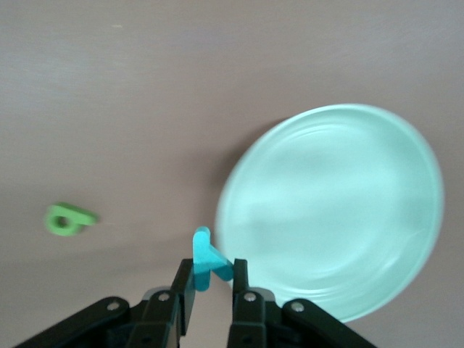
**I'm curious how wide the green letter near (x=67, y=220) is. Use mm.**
31 mm

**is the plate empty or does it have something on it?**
the plate looks empty.

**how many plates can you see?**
just one

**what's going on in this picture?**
a black gripper is holding a blue y-shaped piece next to a pale mint-green plate, with a small green letter-like piece lying off to the left.

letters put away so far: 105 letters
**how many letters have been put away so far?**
105 letters

